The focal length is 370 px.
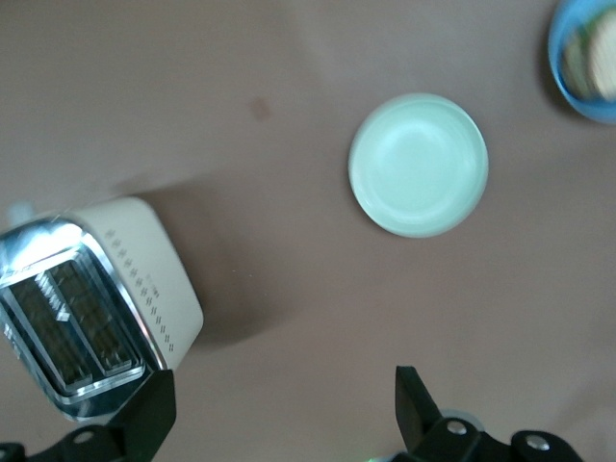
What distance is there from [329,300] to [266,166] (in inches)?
9.40

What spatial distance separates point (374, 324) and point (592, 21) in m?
0.530

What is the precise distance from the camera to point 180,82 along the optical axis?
0.537 meters

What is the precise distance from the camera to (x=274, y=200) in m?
0.576

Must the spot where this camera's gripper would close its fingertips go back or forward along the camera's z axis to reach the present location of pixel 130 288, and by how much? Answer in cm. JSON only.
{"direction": "forward", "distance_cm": 26.7}

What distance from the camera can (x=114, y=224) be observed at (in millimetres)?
453

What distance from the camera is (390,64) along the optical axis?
533 mm

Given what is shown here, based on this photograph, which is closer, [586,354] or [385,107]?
[385,107]

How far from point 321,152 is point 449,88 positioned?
0.208m

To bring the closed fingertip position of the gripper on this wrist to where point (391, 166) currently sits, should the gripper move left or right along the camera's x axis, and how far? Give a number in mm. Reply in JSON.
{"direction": "right", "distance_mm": 130}

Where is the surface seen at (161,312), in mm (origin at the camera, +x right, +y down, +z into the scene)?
(-191, 99, 473)

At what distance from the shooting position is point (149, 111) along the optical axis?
21.49 inches

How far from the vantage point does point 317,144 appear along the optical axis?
0.557 m

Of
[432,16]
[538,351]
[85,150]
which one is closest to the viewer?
[432,16]

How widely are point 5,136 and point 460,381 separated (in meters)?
0.829

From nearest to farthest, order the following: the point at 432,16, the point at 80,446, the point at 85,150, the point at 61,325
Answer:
the point at 80,446
the point at 61,325
the point at 432,16
the point at 85,150

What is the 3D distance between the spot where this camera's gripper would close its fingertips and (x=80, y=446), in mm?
83

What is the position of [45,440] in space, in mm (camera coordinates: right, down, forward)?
(-478, 370, 667)

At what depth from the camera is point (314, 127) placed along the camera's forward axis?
0.552m

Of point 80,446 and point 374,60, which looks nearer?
point 80,446

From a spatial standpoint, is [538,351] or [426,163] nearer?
[426,163]

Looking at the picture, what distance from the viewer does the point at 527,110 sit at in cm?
54.7

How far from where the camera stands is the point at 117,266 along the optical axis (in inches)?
16.71

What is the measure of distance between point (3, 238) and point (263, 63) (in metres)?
0.387

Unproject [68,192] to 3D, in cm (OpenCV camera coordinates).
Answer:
(-37.5, -6.5, 57.2)

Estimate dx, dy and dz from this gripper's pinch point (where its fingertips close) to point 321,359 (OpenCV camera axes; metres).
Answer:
(0.029, 0.151, 0.472)

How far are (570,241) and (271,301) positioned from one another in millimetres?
489
